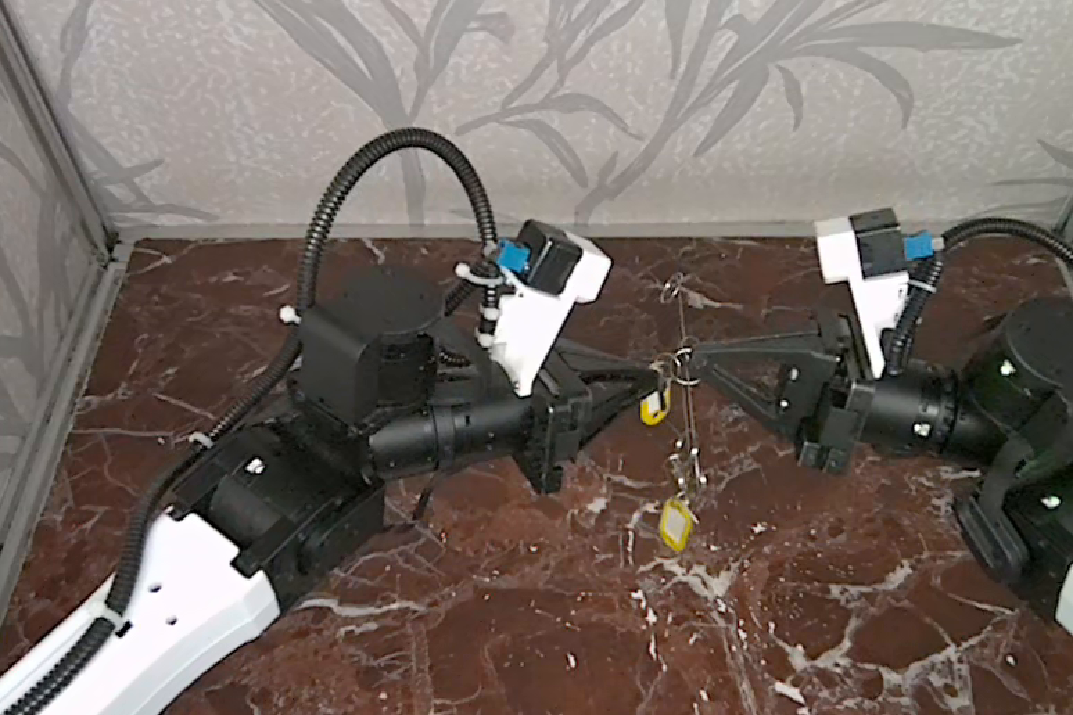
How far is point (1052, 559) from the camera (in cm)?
55.0
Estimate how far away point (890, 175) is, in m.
1.232
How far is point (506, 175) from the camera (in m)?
1.233
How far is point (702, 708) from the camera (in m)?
0.876
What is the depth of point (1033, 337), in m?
0.546
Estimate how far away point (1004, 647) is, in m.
0.912
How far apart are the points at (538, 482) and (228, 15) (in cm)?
70.5
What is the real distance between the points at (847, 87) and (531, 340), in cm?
71.5
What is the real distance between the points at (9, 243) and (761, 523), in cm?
84.0
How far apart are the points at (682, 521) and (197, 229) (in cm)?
83.8
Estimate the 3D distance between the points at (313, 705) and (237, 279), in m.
0.529
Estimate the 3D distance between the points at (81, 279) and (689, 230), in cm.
75.3
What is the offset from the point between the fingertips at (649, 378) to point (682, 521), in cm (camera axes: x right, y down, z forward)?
2.2, 9.2, 0.7
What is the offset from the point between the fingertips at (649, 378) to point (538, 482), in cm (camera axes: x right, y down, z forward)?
-7.0, 5.6, -6.4
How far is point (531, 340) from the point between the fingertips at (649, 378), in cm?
11.1
